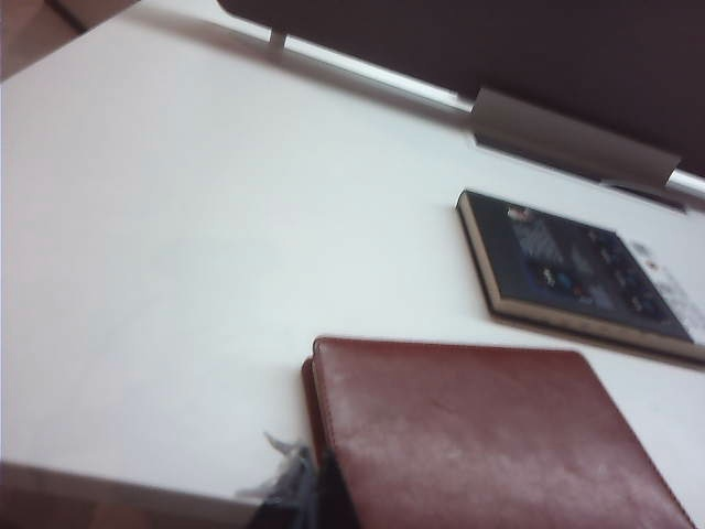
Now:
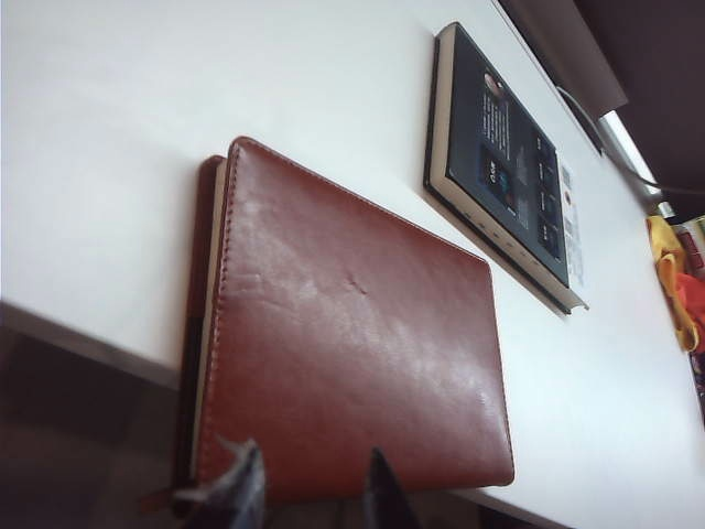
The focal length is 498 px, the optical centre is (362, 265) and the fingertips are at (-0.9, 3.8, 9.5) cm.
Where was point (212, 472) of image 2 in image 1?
out of view
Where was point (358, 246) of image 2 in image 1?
[435, 378]
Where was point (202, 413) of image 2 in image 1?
out of view
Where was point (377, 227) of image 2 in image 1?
[448, 359]
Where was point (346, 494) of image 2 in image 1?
out of view
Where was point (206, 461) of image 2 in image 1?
out of view
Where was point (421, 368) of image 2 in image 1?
[538, 461]
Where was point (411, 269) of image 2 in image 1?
[493, 380]
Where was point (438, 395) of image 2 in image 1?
[568, 481]
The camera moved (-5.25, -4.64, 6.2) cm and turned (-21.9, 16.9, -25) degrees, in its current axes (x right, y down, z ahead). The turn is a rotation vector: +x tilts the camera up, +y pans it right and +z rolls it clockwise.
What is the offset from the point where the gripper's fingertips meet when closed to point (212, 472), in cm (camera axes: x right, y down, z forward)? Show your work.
Match in image 1: out of view, so can't triangulate
Depth by eye ≈ 16.9 cm
Right of the camera ≈ -5.0 cm
Down from the camera ≈ 6.9 cm
From the fingertips = (right, down, depth) − fingertips = (-5.0, 6.9, 16.9) − (-0.9, 3.8, 9.5) = (-4.1, 3.1, 7.4) cm
Between the fingers? no
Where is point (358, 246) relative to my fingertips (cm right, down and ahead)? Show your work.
Match in image 1: (435, 378)
Lens distortion: small
With the camera's turn undone = (435, 378) rotated by (21.9, -16.9, 25) degrees = (277, 178)
Shift in x = 277 − 358 = -81 px
Pixels from centre = 277 − 362 = -85 px
Depth = (focal length × move right − pixels from centre × move ahead) ÷ shift = (498 × (-5.25) − (-85) × 6.2) ÷ (-81) = (-2614.5 − (-527)) ÷ (-81) = -2087.5 ÷ (-81) = 25.8 cm
Right of the camera = (x − centre x) × depth ÷ focal length = (358 − 362) × 25.8 ÷ 498 = -0.2 cm
Down from the camera = (y − centre y) × depth ÷ focal length = (246 − 265) × 25.8 ÷ 498 = -1.0 cm
From the fingertips = (right, down, depth) − fingertips = (-0.2, -1.0, 25.8) − (-0.9, 3.8, 9.5) = (0.7, -4.8, 16.3) cm
Between the fingers? no
